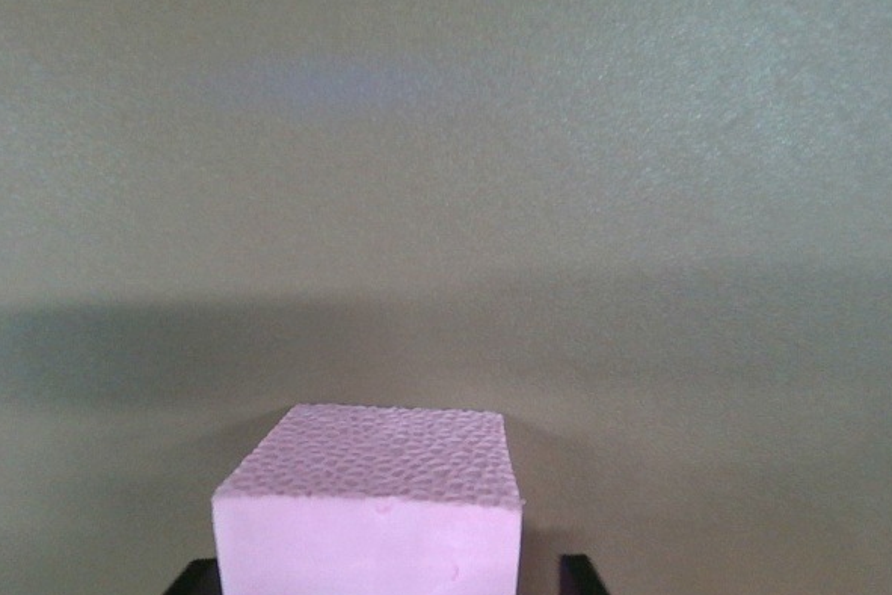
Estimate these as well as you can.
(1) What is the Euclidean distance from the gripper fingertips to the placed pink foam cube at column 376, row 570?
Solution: Distance from the claw tips to the placed pink foam cube at column 376, row 570 is estimated at 5.3 cm.
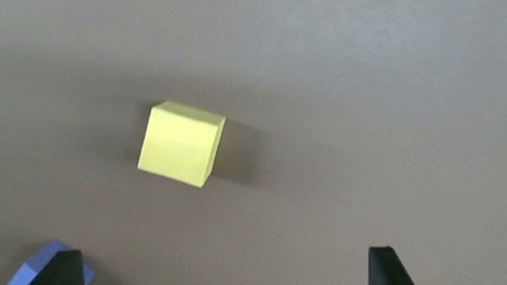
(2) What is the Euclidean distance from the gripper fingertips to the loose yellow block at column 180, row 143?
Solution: Distance from the claw tips to the loose yellow block at column 180, row 143 is estimated at 28.7 cm.
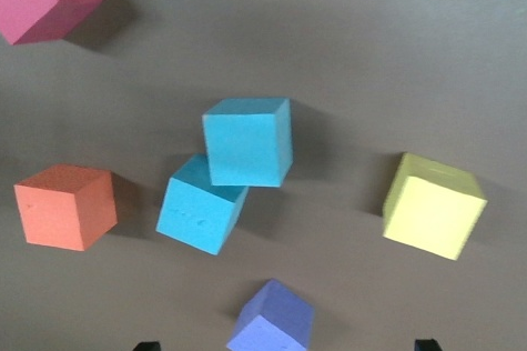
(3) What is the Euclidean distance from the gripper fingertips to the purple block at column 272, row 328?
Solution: Distance from the claw tips to the purple block at column 272, row 328 is estimated at 26.4 cm.
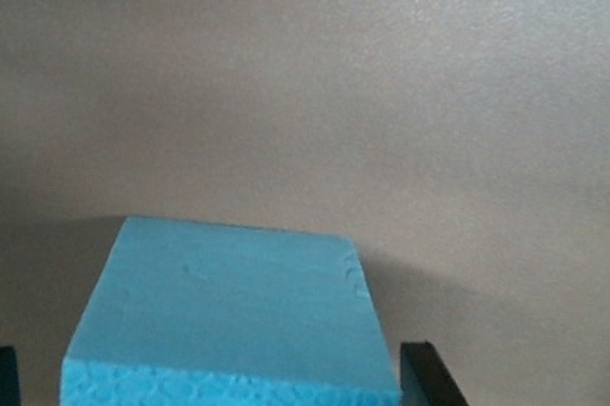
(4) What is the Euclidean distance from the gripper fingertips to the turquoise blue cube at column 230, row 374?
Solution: Distance from the claw tips to the turquoise blue cube at column 230, row 374 is estimated at 5.8 cm.
